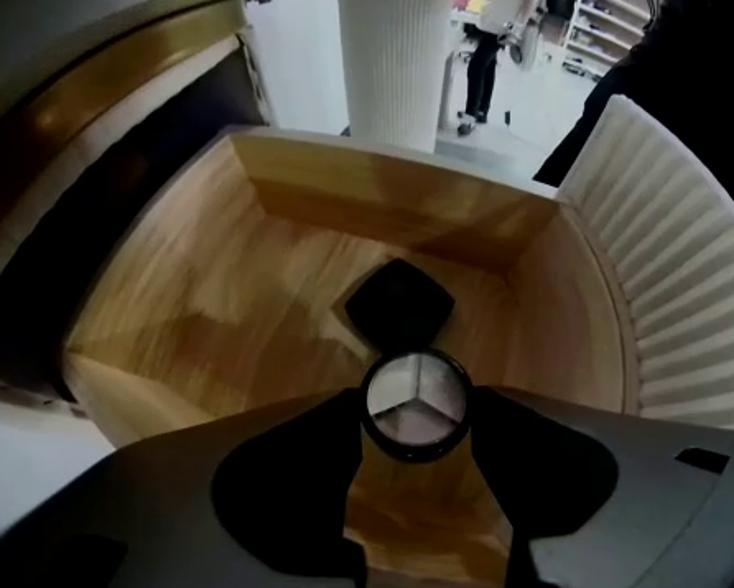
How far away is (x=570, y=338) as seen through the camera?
0.428 ft

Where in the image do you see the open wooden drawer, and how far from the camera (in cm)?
[209,295], 22.4 cm

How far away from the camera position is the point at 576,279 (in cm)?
12.4

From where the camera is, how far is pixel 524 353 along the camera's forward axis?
18.3 centimetres

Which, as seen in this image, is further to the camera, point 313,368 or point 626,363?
point 313,368

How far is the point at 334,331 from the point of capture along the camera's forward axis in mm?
209

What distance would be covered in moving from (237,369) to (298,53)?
1005 millimetres

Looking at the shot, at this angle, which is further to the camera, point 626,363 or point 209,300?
point 209,300

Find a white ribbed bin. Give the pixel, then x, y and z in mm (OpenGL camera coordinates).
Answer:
[392,71], at (39, 506, -440)

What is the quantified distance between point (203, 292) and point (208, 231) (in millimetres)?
56

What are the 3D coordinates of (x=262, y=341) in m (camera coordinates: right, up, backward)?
(-0.089, -0.041, -0.209)

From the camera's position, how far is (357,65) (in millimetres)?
443

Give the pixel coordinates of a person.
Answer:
(491, 15)

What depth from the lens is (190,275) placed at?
20.2 cm

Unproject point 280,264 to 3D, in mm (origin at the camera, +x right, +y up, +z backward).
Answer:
(-84, 28, -238)

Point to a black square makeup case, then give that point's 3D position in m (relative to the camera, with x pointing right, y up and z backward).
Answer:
(400, 305), at (0.026, -0.009, -0.195)

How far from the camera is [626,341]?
0.09 m

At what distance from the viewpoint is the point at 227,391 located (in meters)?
0.19

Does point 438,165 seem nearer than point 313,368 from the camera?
Yes

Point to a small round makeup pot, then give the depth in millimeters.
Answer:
(417, 407), 100 millimeters

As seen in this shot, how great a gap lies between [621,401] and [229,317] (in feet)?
0.93

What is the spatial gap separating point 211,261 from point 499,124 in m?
1.99
